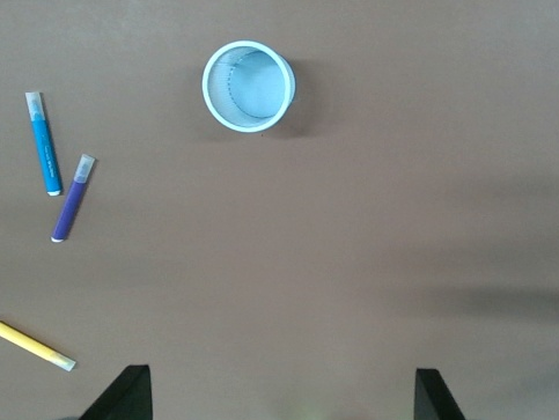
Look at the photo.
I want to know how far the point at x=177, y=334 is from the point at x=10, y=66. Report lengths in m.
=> Just about 0.416m.
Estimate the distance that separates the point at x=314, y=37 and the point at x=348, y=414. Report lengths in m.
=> I get 0.545m.
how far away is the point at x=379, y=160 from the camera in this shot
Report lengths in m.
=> Somewhere near 0.562m.
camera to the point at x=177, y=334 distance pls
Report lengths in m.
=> It's 0.671m away.
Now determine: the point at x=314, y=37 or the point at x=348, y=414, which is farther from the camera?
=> The point at x=348, y=414, by depth.
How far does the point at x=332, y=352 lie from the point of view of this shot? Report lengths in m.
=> That's 0.650m.
